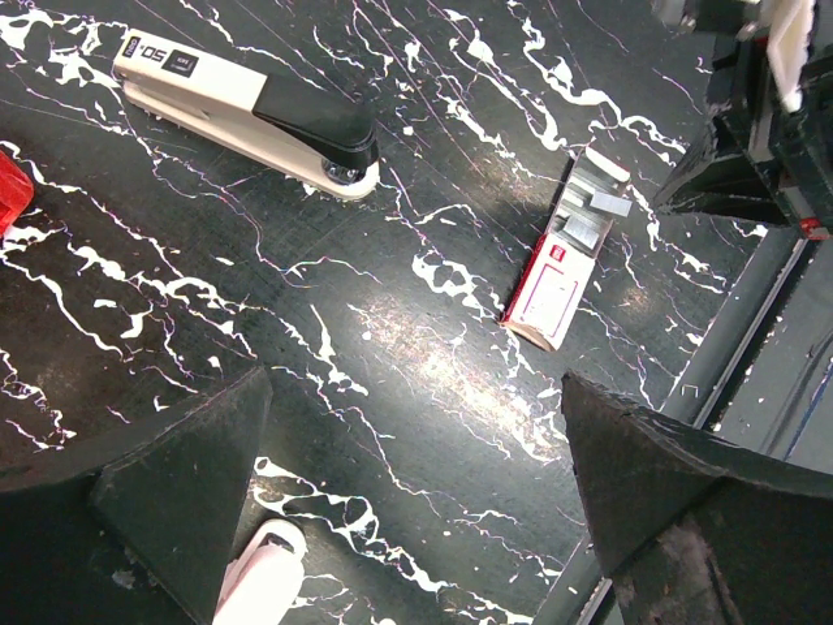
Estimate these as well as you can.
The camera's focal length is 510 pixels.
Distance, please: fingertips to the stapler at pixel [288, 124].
17.5 cm.
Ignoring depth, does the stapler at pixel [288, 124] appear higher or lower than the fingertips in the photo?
Higher.
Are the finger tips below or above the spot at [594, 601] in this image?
Above.
